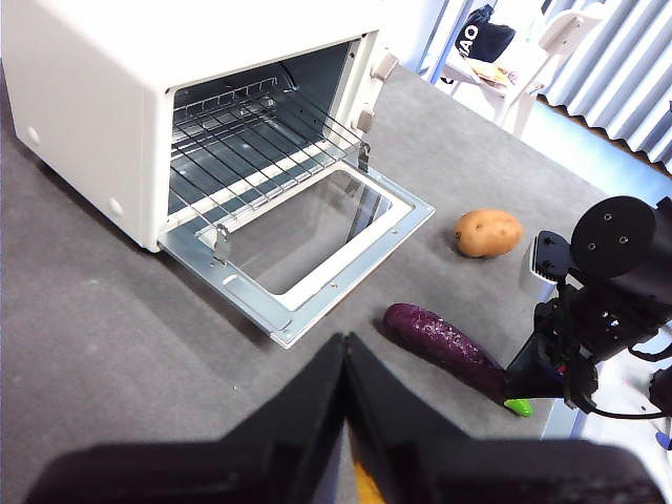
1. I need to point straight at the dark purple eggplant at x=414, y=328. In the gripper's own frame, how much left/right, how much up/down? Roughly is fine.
It's 7 centimetres right and 17 centimetres down in the gripper's frame.
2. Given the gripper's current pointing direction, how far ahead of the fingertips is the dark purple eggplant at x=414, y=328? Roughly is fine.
Around 32 centimetres forward.
